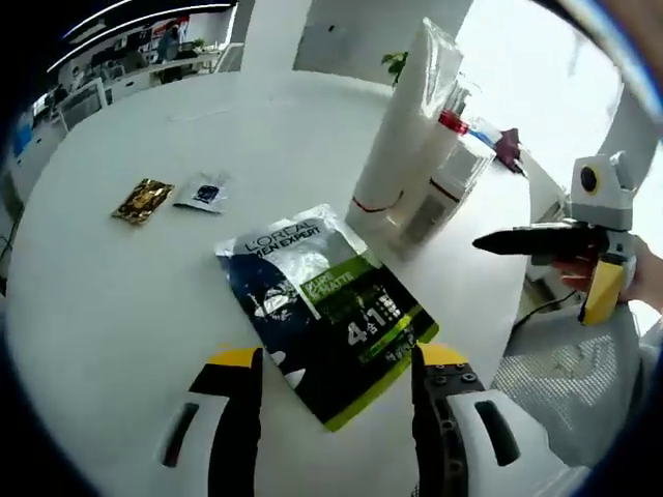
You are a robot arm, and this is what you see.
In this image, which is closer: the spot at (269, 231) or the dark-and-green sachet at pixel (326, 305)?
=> dark-and-green sachet at pixel (326, 305)
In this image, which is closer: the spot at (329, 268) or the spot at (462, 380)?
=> spot at (462, 380)
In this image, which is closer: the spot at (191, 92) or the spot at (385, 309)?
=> spot at (385, 309)
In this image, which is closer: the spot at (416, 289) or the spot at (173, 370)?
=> spot at (173, 370)
